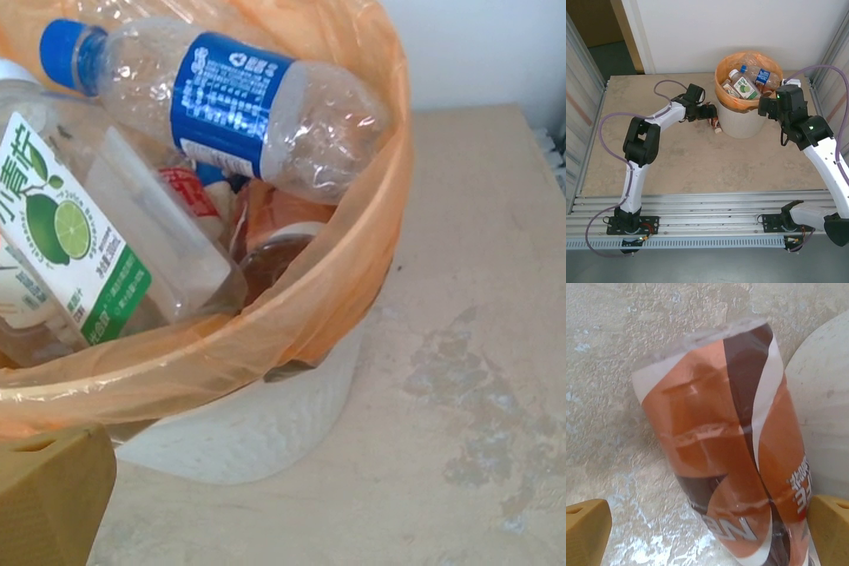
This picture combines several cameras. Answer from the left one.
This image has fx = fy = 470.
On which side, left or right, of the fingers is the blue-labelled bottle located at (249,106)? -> left
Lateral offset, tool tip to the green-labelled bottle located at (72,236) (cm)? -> left by 10.8 cm
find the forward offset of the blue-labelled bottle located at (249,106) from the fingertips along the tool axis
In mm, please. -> 130 mm
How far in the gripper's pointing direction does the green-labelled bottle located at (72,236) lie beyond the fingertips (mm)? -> 101 mm
